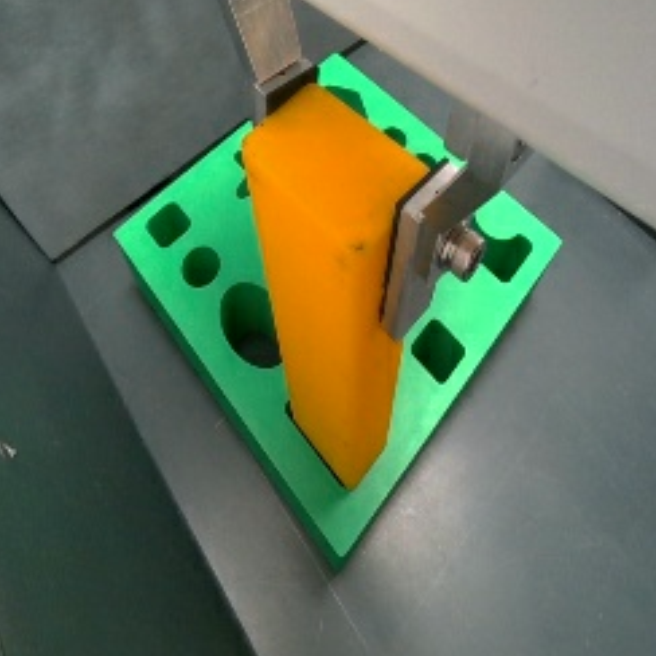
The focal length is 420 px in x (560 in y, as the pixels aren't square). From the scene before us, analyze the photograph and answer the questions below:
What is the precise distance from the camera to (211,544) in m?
0.26

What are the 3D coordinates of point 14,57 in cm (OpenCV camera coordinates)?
(-23.9, -15.5, 31.3)

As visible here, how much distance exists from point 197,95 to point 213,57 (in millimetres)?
31

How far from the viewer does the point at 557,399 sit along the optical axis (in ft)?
1.02

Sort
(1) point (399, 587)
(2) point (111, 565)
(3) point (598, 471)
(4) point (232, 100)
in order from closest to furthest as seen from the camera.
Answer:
(2) point (111, 565)
(1) point (399, 587)
(3) point (598, 471)
(4) point (232, 100)

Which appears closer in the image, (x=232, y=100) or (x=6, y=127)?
(x=6, y=127)

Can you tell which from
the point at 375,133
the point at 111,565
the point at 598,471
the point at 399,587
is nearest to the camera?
the point at 375,133

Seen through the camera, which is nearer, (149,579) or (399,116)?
(149,579)

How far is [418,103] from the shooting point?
434mm

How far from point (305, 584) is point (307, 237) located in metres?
0.20

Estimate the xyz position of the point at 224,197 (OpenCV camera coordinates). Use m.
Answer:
(-0.077, -0.073, 0.313)

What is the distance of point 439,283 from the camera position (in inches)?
11.35

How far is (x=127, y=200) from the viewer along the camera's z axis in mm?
366

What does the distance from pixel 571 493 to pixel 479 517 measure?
66 millimetres

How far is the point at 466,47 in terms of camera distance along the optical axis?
0.230 feet

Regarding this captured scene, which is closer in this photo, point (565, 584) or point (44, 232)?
point (565, 584)

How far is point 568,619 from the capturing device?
0.26 metres

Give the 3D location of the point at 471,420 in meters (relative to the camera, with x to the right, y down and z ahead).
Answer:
(0.103, 0.050, 0.303)

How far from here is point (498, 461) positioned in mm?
293

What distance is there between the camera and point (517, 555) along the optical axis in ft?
0.88

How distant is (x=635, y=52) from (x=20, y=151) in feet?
1.30

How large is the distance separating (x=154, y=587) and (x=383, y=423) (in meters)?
0.13

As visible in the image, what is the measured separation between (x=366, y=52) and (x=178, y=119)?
216 millimetres
